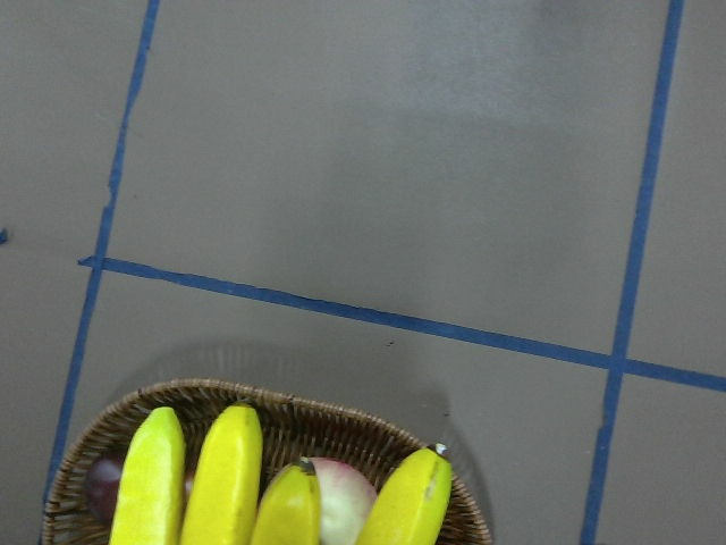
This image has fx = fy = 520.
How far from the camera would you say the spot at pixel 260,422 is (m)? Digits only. 0.381
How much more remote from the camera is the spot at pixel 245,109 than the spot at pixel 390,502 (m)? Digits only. 0.113
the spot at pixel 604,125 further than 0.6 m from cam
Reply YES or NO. NO
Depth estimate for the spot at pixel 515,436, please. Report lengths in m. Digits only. 0.373
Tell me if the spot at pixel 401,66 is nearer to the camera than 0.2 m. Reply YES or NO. NO
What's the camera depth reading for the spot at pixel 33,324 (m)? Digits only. 0.424
